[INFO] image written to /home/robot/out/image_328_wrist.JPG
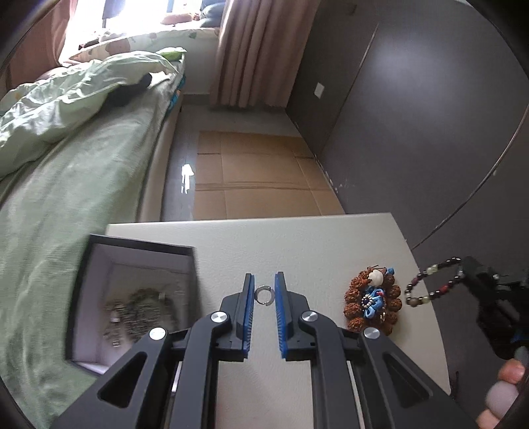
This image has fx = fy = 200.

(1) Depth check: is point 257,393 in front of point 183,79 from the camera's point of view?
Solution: Yes.
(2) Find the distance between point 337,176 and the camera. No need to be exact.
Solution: 39 in.
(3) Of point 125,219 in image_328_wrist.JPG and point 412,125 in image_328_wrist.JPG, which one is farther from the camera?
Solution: Point 412,125 in image_328_wrist.JPG.
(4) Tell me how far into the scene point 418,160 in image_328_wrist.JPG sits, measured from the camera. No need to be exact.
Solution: 21 in.
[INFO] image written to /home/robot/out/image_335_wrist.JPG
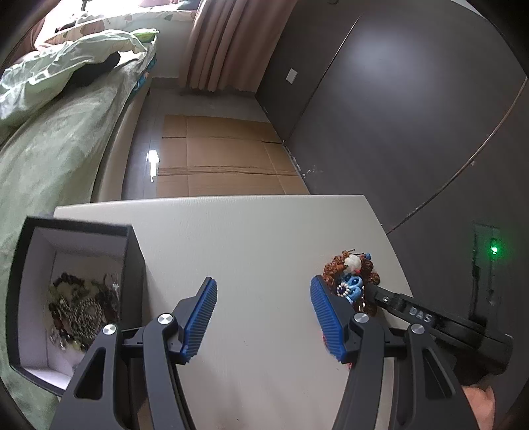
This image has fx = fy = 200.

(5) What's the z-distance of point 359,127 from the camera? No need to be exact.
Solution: 26 in.
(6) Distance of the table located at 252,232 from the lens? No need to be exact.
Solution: 8 in.
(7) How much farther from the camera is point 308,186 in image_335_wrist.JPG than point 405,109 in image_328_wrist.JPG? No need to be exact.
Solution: 19 in.
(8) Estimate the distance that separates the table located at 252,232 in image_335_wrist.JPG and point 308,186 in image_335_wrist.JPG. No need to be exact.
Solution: 33 in.
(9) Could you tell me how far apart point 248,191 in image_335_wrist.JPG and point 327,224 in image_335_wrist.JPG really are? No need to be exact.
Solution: 25 in.
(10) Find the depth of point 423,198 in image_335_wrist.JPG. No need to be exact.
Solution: 19 in.
